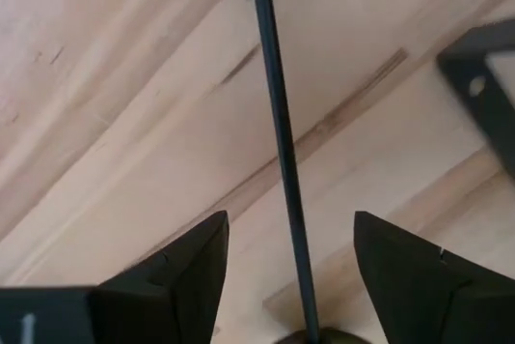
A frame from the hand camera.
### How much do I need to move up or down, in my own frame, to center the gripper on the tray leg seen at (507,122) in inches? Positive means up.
+1.3

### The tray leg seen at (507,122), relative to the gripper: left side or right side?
right

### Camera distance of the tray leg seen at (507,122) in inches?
4.8

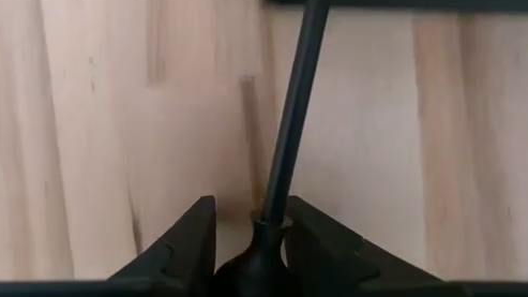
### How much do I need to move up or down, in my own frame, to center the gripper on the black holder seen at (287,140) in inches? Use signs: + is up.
+1.2

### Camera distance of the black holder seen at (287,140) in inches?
3.2

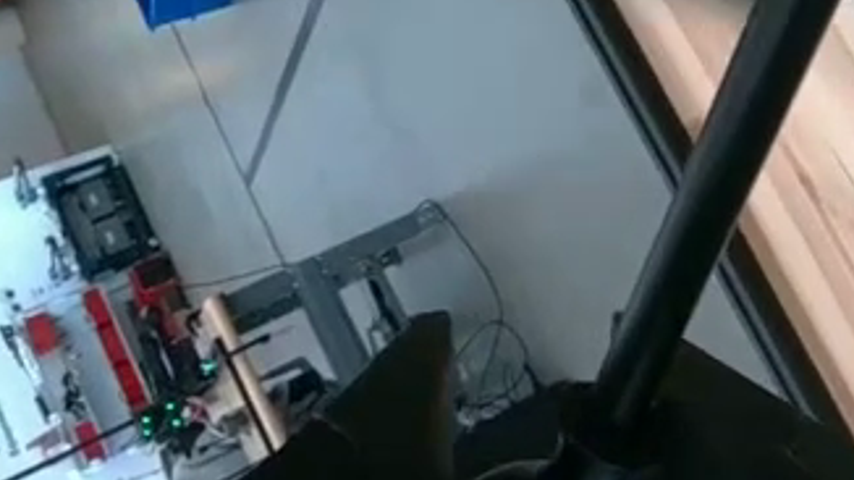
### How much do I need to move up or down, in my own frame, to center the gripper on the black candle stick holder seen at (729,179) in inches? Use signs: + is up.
+1.3

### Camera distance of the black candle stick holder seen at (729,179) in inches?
2.8

